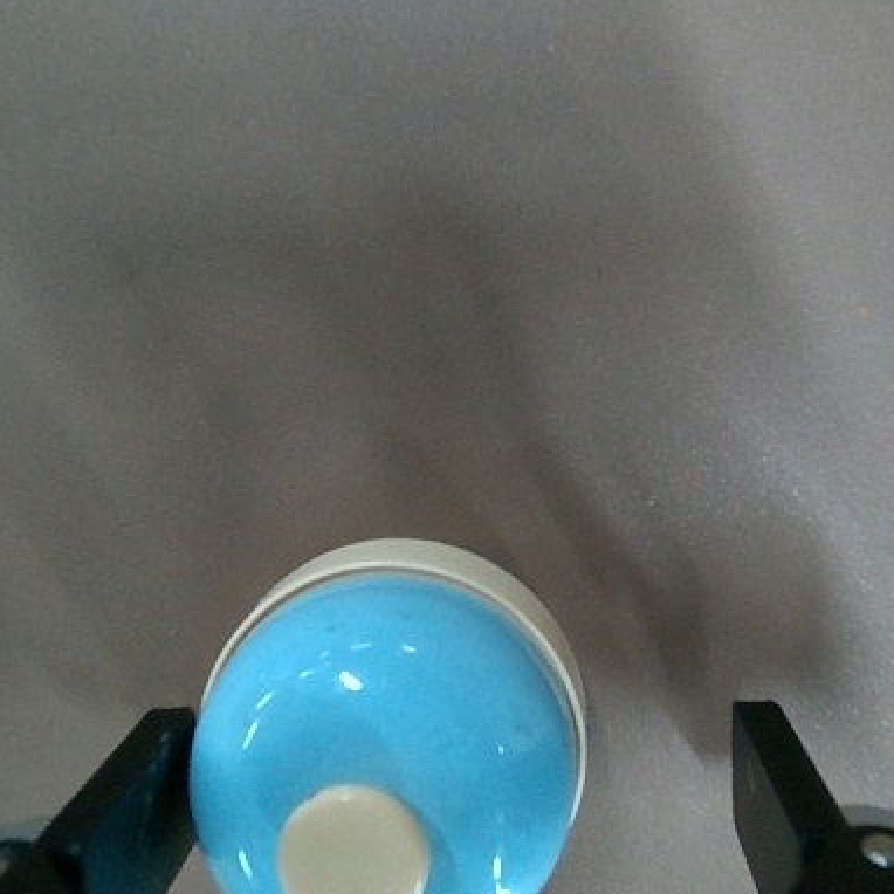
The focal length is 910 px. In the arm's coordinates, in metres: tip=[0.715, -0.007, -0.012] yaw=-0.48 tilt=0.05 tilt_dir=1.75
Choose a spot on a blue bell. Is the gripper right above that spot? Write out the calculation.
Blue bell: at (392, 761)
Going straight down, the gripper lands at: (465, 719)
Error right in the picture ≈ -0.005 m
Error up in the picture ≈ 0.014 m, after correcting for the viewing angle (in raw pixels, the point is below the landing spot)
Picture right, in the arm's axes = (cos(yaw), sin(yaw)) = (cos(-0.48), sin(-0.48)) = (0.887, -0.462)
Picture up, in the arm's axes = (-sin(yaw), cos(yaw)) = (0.462, 0.887)
Move = error right * picture right + error up * picture up = -0.005 * (0.887, -0.462) + 0.014 * (0.462, 0.887) = (0.002, 0.015) m
Target = tip + move = (0.715, -0.007) + (0.002, 0.015) = (0.717, 0.008) m
Length of the move = sqrt(0.002^2 + 0.015^2) = 0.015 m
Lined up (within 0.02 m)? 0.015 < 0.02, so yes
